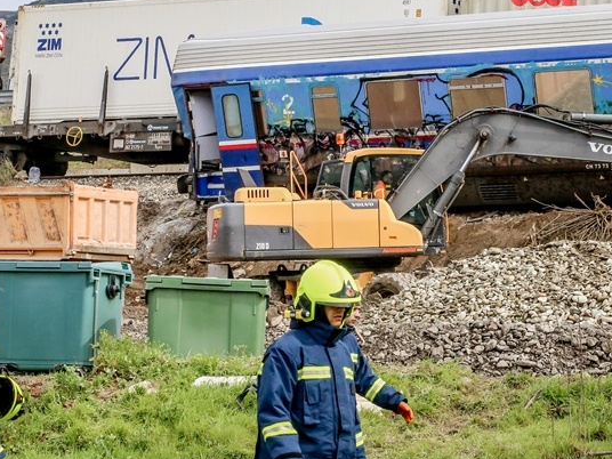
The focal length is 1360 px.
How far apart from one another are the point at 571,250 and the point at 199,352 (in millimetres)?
5816

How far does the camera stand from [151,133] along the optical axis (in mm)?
27904

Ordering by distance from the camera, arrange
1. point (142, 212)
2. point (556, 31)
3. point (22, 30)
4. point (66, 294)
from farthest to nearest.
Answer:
point (22, 30) → point (142, 212) → point (556, 31) → point (66, 294)

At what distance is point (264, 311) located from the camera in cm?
1427

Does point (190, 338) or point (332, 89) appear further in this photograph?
point (332, 89)

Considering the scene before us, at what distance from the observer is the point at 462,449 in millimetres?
11338

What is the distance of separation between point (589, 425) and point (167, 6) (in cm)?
2076

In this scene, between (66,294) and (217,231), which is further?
(217,231)

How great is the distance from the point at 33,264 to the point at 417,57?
10115 millimetres

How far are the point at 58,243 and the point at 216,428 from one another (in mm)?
8457

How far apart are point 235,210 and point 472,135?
3815 mm

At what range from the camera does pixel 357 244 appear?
17.8 meters

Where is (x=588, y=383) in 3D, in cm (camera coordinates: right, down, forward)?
(264, 144, 1260)

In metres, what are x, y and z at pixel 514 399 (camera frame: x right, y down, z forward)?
(1.95, 1.59, 12.66)

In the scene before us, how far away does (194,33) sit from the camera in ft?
99.0

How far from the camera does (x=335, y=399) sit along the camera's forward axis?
5.90 metres

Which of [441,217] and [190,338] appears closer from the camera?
[190,338]

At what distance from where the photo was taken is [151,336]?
14171mm

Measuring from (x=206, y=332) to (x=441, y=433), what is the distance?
3.29 metres

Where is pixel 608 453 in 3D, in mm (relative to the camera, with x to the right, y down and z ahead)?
(2417, 1798, 10789)

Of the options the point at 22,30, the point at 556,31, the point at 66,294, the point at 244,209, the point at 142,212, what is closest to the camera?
the point at 66,294

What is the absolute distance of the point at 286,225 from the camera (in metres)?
17.8

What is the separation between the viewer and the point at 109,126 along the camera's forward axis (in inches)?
1123
